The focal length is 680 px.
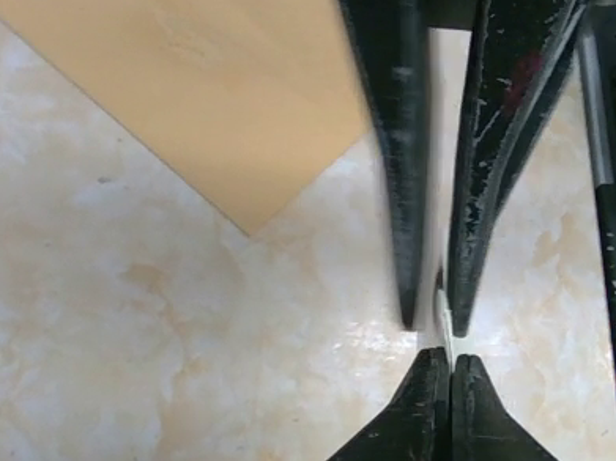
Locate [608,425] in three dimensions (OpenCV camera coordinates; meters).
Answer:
(0.180, 0.118, 0.378)

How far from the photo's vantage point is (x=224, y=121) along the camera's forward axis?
41.7 centimetres

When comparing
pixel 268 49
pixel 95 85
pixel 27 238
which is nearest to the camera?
pixel 27 238

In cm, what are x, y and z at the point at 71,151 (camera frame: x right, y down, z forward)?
(-12.0, -4.0, 39.2)

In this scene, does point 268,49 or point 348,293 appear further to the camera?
point 268,49

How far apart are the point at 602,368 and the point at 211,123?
277mm

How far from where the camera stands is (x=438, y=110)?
0.440 feet

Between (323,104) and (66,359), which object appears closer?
(66,359)

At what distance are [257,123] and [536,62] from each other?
0.312m

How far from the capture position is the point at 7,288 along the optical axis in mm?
357

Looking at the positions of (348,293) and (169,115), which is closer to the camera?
(348,293)

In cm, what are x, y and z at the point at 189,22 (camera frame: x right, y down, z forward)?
(-6.7, -12.3, 44.0)

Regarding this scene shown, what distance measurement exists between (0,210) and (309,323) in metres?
0.161

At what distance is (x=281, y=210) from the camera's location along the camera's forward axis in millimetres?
400

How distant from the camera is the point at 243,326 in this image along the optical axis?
1.208ft

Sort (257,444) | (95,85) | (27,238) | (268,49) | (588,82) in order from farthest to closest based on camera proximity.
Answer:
(588,82) → (268,49) → (95,85) → (27,238) → (257,444)

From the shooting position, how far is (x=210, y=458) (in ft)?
1.109

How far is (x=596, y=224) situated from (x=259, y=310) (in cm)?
23.3

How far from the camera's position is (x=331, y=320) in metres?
0.378

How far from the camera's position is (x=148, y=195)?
1.277ft

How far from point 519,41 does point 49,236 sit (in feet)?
0.996

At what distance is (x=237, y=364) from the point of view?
1.179 ft

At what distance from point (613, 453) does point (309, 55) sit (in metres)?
0.310
